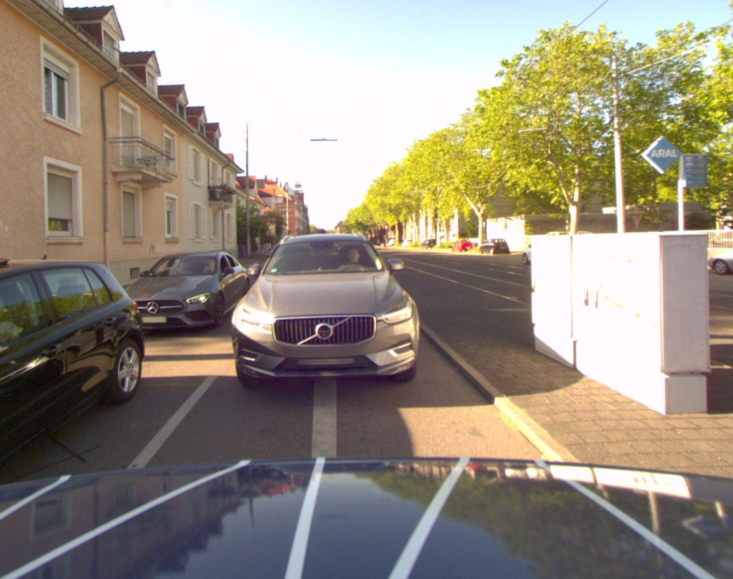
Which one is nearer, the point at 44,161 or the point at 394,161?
the point at 44,161

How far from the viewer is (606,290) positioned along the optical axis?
4082mm

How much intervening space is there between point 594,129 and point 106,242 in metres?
32.2

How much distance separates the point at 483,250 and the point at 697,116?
66.0 feet

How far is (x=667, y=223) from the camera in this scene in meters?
46.6

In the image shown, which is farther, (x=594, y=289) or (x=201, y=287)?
(x=201, y=287)

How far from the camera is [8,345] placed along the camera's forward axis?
9.55ft

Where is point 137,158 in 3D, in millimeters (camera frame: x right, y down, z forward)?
(-9004, -5078, 15331)

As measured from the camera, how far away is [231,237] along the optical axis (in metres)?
31.9

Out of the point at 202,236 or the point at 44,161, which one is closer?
the point at 44,161

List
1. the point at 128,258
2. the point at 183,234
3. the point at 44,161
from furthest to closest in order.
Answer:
the point at 183,234 → the point at 128,258 → the point at 44,161

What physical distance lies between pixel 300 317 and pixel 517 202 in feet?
221

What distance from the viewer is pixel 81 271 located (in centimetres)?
1166

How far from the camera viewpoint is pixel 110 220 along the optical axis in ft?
43.9

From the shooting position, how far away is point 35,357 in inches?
111

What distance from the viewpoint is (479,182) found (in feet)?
139

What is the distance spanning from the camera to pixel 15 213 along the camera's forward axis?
9.04 m

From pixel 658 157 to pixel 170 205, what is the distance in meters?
26.3

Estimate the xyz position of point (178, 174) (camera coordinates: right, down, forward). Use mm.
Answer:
(-9370, -5655, 19661)

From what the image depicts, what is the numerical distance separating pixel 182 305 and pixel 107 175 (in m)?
9.22

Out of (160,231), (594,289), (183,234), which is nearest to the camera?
(594,289)

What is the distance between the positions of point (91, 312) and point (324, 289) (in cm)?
243

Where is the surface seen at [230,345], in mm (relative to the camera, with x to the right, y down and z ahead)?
(-1350, 534, 4101)
